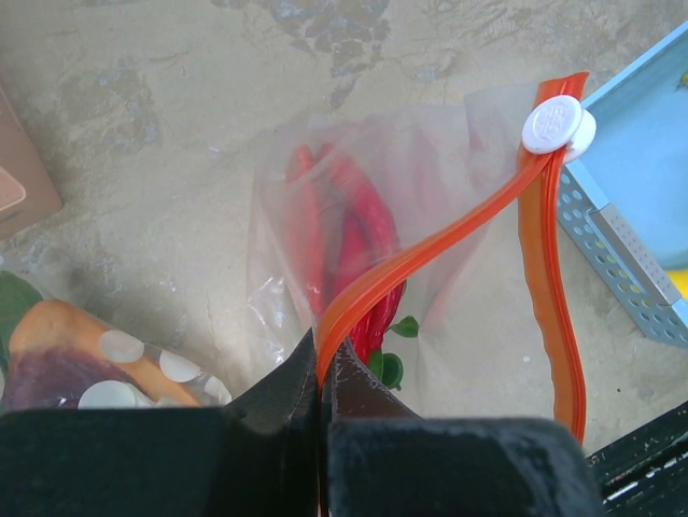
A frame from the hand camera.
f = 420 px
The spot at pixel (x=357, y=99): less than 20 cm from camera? No
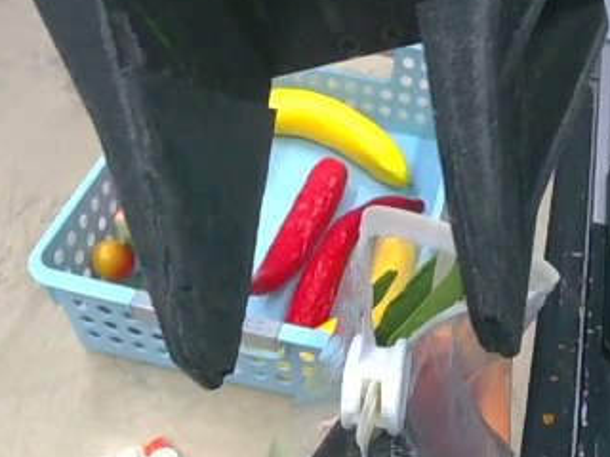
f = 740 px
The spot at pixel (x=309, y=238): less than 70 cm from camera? Yes
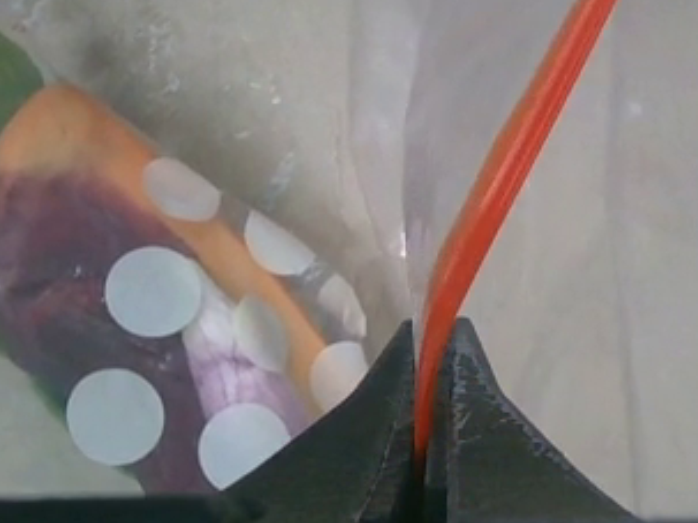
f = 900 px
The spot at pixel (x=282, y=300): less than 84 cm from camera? Yes
